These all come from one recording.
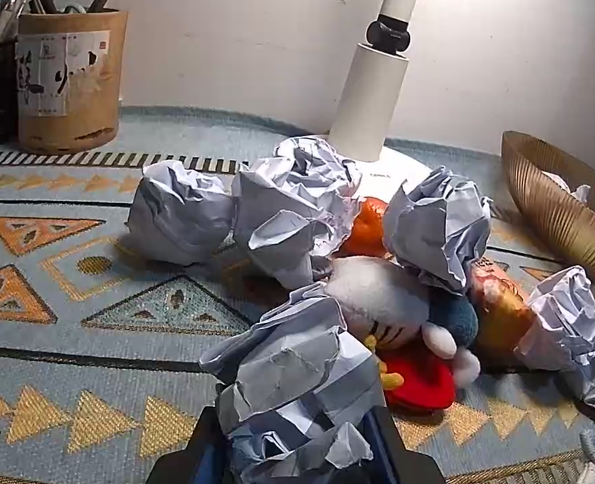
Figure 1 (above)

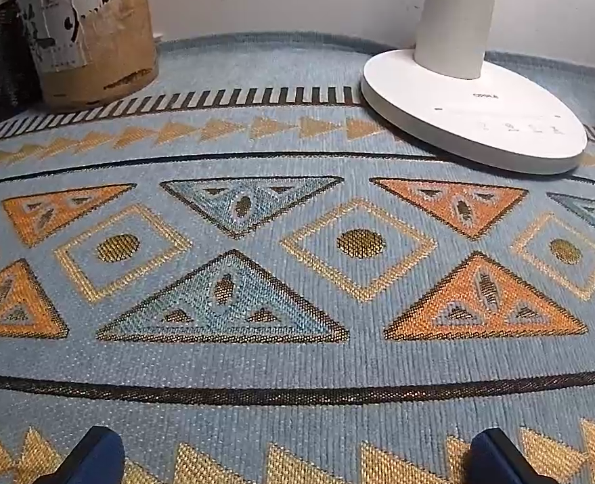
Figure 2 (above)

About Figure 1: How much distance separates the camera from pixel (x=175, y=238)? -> It's roughly 0.198 m from the lens.
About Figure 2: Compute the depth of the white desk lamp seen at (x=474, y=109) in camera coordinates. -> 0.227 m or so.
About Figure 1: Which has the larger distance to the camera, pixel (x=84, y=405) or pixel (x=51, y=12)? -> Farther: pixel (x=51, y=12)
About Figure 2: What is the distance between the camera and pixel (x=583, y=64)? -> About 0.315 m.
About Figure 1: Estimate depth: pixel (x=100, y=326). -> Maybe 0.173 m.
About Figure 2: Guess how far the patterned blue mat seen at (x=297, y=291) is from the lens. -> The patterned blue mat seen at (x=297, y=291) sits about 0.149 m away.
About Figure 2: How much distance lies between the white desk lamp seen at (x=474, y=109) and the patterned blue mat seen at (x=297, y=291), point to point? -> My estimate is 0.166 m.
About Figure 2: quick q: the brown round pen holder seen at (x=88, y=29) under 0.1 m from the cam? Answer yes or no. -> No
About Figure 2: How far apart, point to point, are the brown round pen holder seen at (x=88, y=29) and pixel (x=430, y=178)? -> I get 0.234 m.
